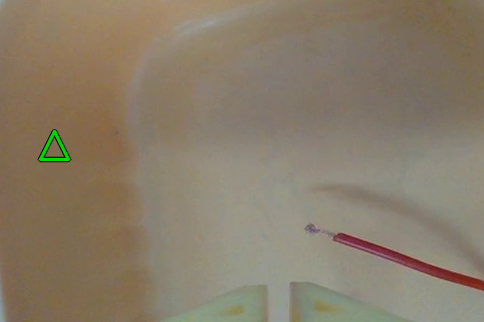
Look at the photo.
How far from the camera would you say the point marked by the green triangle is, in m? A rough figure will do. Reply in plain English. 0.12 m or so.
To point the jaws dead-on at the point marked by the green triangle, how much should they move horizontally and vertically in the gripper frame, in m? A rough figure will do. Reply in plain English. Move 0.06 m to the left and 0.02 m up to align with the point marked by the green triangle.
